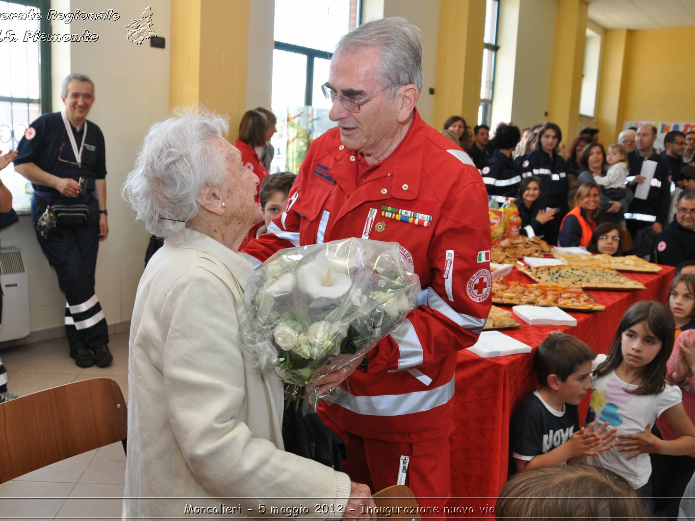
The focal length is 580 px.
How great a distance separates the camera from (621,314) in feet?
11.7

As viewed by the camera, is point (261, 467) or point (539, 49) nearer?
point (261, 467)

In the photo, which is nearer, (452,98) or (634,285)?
(634,285)

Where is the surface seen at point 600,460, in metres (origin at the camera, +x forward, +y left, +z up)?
(2.41, -1.05, -0.84)

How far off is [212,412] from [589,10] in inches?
587

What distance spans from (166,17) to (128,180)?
4.13 meters

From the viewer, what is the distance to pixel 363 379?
1.66 meters

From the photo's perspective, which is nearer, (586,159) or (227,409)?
(227,409)

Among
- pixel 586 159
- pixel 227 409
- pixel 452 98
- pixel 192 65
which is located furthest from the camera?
pixel 452 98

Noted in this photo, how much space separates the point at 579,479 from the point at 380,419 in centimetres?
65

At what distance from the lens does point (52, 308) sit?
4.66 meters

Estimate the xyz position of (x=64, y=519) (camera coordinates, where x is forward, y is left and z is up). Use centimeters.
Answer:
(257, 127, -116)

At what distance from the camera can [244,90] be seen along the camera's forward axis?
5.47 m

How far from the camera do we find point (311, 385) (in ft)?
4.37

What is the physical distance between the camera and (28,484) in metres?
2.80

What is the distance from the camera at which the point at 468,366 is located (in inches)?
88.4

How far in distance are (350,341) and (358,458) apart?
73cm

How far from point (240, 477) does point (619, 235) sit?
4812 millimetres

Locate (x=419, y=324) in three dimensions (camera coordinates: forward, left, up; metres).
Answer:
(1.53, -0.19, -0.17)

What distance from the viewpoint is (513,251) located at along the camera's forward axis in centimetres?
435

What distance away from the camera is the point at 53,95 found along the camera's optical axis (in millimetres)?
4567

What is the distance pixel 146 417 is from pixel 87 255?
348 cm

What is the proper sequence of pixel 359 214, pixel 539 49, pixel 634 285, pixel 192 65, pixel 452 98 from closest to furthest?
pixel 359 214, pixel 634 285, pixel 192 65, pixel 452 98, pixel 539 49
